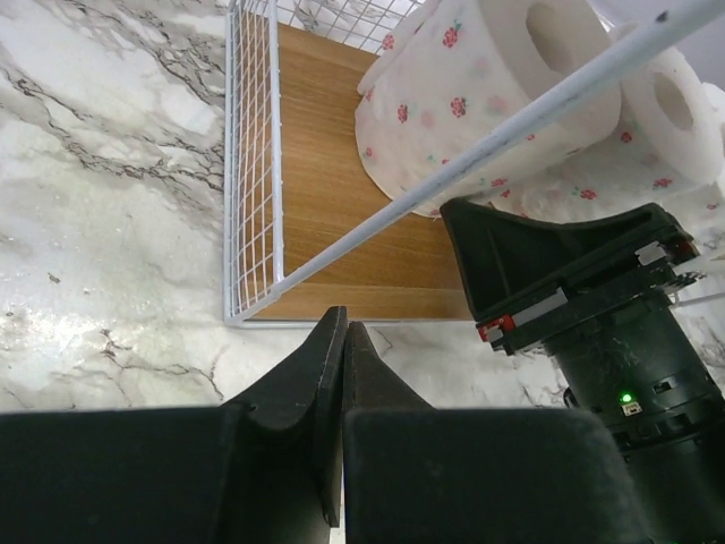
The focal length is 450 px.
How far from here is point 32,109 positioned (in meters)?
0.21

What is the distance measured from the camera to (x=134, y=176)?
230 mm

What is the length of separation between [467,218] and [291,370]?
0.19 metres

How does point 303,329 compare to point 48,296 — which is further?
point 303,329

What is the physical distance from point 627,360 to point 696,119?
18.5 cm

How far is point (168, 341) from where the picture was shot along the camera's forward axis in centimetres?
22.0

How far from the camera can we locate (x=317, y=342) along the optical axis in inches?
4.68

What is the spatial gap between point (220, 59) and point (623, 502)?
30.1cm

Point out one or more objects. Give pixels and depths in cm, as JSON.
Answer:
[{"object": "flowered rolls", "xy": [476, 102], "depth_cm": 20.9}]

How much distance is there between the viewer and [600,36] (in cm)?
23.7

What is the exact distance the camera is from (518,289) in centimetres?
22.8

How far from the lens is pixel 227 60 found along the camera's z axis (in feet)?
0.88

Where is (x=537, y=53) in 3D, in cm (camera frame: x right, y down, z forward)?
(7.9, -10.3, 20.3)

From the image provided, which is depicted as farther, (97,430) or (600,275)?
(600,275)

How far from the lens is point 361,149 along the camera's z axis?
0.28 meters

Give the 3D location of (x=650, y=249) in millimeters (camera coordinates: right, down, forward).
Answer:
(116, -11, 179)

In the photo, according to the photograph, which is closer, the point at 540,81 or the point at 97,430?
the point at 97,430

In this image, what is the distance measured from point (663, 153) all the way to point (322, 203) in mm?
195
